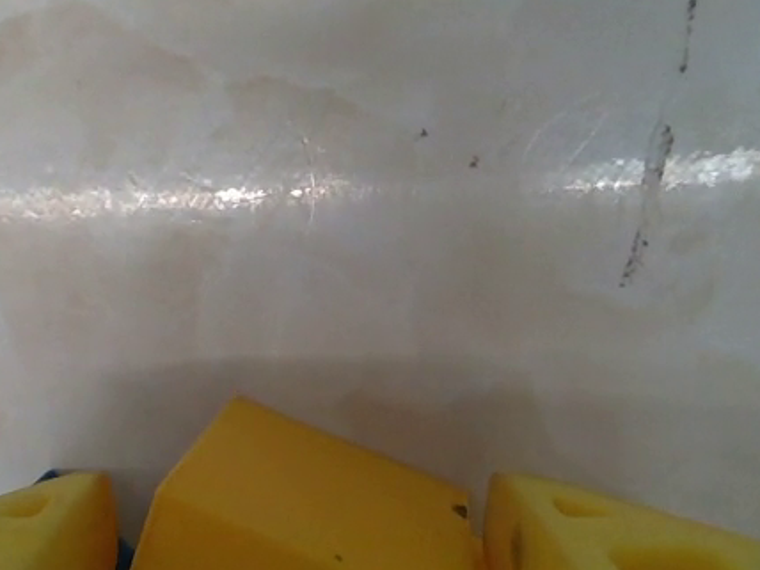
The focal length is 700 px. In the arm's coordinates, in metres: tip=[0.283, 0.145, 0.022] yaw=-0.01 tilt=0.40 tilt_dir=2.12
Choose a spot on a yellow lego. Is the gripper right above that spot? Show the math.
Yellow lego: pixel (297, 558)
Where the gripper would land: (301, 507)
Gap right in the image ≈ 0.002 m
Gap up in the image ≈ 0.001 m
Image right, in the arm's axes = (cos(yaw), sin(yaw)) = (cos(-0.01), sin(-0.01)) = (1.000, -0.010)
Image up, in the arm's axes = (-sin(yaw), cos(yaw)) = (0.010, 1.000)
Move = gap right × image right + gap up × image up = 0.002 × (1.000, -0.010) + 0.001 × (0.010, 1.000) = (0.002, 0.001) m
Goal = tip + move = (0.283, 0.145) + (0.002, 0.001) = (0.285, 0.146) m
Length of the move = √(0.002² + 0.001²) = 0.002 m
Lined up (within 0.02 m)? 0.002 < 0.02, so yes
